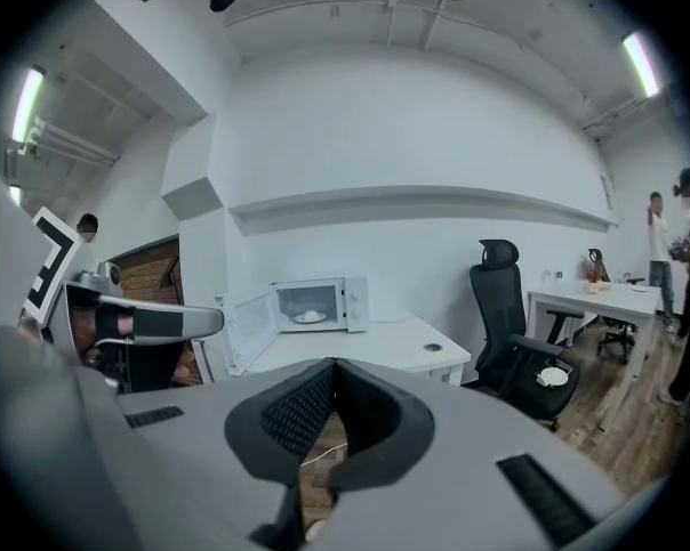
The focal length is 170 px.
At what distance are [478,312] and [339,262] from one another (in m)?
1.01

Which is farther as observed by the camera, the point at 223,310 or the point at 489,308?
the point at 489,308

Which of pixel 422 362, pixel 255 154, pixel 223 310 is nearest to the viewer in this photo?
pixel 223 310

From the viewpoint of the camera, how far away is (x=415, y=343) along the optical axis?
596 millimetres

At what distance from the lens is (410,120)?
0.81 metres

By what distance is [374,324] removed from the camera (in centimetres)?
83.6

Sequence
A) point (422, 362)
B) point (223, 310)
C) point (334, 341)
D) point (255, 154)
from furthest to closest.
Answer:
1. point (255, 154)
2. point (334, 341)
3. point (422, 362)
4. point (223, 310)

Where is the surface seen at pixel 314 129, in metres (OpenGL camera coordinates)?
(-0.172, 0.850, -0.812)

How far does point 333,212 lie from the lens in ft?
3.27

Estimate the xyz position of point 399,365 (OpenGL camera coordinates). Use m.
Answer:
(0.162, -0.269, -0.473)

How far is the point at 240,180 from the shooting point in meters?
0.83

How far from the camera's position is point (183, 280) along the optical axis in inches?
33.42

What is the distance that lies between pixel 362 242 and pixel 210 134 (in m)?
1.11

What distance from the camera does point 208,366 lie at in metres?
0.84

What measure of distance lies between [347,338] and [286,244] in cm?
66.1

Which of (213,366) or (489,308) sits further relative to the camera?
(213,366)

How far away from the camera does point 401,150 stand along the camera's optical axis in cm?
82.1

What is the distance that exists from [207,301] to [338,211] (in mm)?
954

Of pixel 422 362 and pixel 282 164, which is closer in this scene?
pixel 422 362

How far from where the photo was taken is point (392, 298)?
3.347 feet

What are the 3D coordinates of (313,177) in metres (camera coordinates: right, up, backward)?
(-0.165, 0.522, -0.832)

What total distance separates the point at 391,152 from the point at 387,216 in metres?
0.37

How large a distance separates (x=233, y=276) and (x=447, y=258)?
50.96 inches
